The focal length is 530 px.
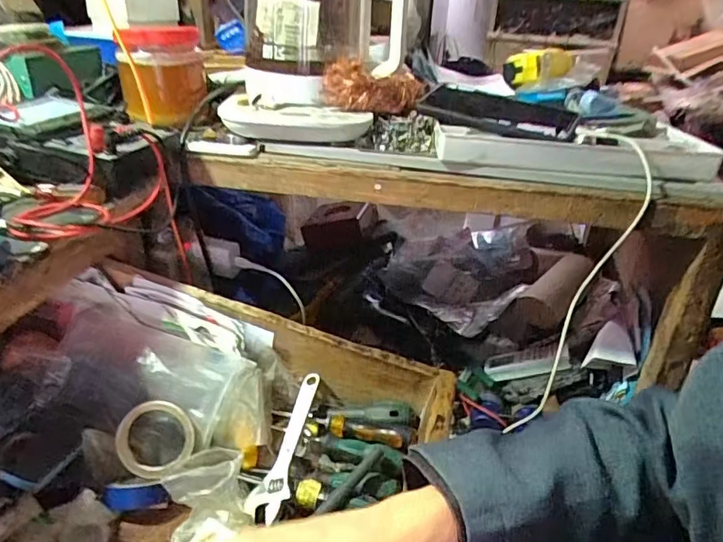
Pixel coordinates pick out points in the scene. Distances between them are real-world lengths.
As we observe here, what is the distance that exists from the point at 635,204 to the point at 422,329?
1.318 feet

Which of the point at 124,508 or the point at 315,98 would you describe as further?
the point at 315,98

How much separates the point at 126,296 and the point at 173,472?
0.18 meters

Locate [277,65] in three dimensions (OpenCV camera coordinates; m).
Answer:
(-0.096, -0.233, 0.602)

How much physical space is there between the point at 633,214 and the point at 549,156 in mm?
96

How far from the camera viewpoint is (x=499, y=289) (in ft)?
2.89

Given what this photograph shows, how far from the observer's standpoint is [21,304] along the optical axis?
0.43m

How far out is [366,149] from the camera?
22.31 inches

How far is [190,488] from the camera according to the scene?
16.32 inches

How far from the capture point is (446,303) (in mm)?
862

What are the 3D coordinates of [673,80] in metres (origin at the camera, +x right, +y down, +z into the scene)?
(1.362, -0.833, 2.349)

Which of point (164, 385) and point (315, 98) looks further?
point (315, 98)

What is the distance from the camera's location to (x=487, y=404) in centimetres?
75.1

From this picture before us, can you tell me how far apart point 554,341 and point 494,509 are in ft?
1.72

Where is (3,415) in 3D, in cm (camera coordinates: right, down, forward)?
(-28.7, 11.6, 42.4)

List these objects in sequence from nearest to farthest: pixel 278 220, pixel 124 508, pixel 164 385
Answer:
1. pixel 124 508
2. pixel 164 385
3. pixel 278 220

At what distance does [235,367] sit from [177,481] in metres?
0.11

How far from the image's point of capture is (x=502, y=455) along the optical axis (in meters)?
0.33

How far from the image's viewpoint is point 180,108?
634mm

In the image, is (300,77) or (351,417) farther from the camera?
(300,77)

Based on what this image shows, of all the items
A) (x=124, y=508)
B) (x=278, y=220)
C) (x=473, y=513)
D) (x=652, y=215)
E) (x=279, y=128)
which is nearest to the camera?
(x=473, y=513)

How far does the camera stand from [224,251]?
63.9cm

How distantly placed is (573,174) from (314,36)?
17.51 inches
